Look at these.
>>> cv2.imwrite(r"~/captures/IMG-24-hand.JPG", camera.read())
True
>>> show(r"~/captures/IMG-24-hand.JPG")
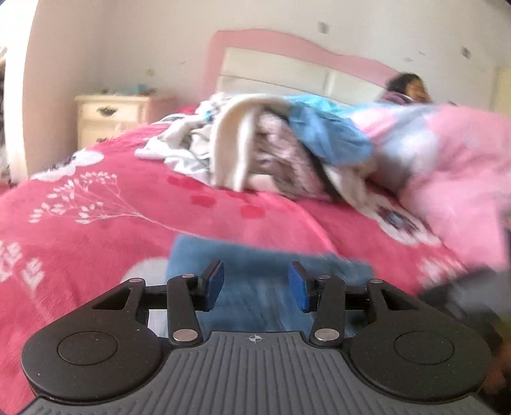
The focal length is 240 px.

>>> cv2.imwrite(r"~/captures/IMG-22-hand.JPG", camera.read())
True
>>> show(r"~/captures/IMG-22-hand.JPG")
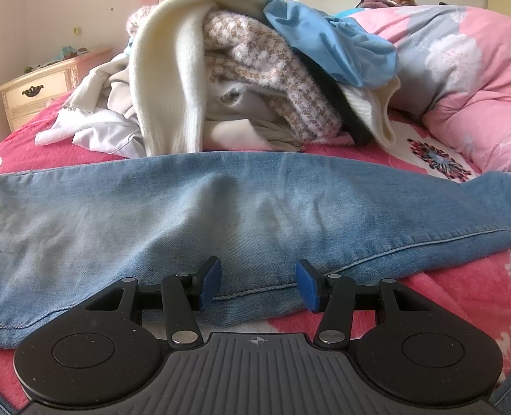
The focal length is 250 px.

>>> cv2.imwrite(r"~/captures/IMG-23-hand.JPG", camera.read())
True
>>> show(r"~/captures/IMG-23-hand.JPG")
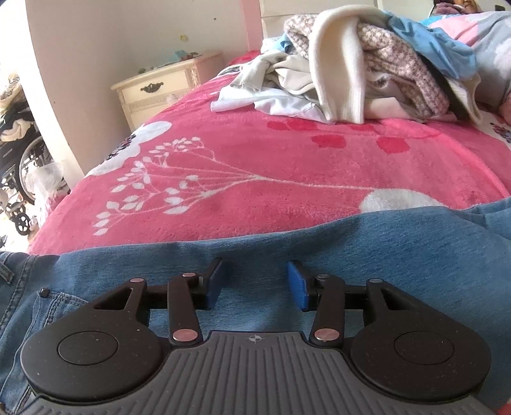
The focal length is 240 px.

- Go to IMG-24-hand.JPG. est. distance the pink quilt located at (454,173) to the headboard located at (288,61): 111 cm
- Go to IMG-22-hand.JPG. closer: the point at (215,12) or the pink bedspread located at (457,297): the pink bedspread located at (457,297)
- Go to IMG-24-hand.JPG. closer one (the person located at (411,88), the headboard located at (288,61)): the person
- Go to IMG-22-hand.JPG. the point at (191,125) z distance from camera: 24 cm
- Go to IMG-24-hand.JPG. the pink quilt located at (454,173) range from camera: 42 cm
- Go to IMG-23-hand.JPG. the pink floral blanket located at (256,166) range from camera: 26 cm
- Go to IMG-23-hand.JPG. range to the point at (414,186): 21 cm
